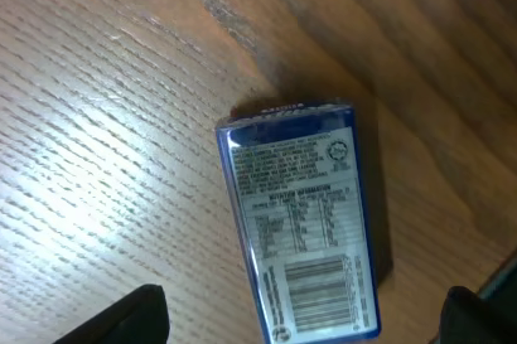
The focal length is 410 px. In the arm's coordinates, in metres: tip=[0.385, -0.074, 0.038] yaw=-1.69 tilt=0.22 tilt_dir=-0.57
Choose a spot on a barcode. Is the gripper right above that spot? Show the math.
Barcode: at (315, 276)
Going straight down, the gripper lands at: (288, 255)
Offset right in the image ~ 0.008 m
Offset up in the image ~ -0.008 m
Image right, in the arm's axes = (cos(yaw), sin(yaw)) = (cos(-1.69), sin(-1.69)) = (-0.119, -0.993)
Image up, in the arm's axes = (-sin(yaw), cos(yaw)) = (0.993, -0.119)
Move = offset right * image right + offset up * image up = 0.008 * (-0.119, -0.993) + (-0.008) * (0.993, -0.119) = (-0.009, -0.007) m
New position = tip + move = (0.385, -0.074) + (-0.009, -0.007) = (0.376, -0.081) m
Distance to move = sqrt((-0.009)**2 + (-0.007)**2) = 0.011 m
Lined up (within 0.02 m)? 0.011 < 0.02, so yes
